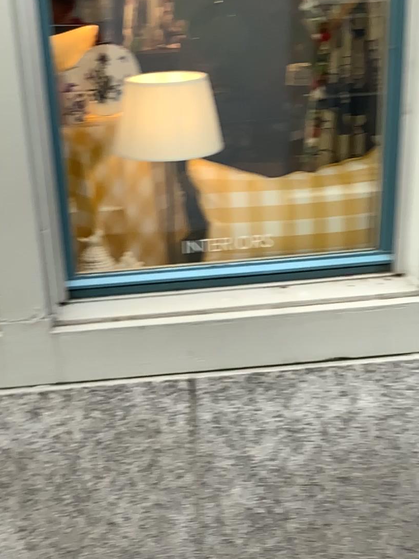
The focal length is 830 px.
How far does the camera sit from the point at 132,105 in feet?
6.98

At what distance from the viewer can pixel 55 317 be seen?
1967 millimetres

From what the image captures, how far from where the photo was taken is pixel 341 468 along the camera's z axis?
2.14m

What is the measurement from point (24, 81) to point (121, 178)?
0.55 meters

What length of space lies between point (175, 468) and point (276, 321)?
0.46 metres

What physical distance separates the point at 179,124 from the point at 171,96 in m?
0.07

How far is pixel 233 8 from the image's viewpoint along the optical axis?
327cm

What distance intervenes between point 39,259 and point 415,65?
1.00 meters

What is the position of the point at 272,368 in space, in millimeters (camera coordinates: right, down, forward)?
(155, 220, 2052)

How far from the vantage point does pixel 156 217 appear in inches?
94.1

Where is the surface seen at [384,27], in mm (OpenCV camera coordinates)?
(452, -651, 2246)

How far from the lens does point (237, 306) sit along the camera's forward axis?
2.06m

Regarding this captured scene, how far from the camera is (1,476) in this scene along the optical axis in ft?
6.64

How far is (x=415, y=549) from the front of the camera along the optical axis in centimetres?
224

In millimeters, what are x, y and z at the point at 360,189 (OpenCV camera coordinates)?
(397, -233, 2230)

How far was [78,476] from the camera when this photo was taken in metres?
2.05
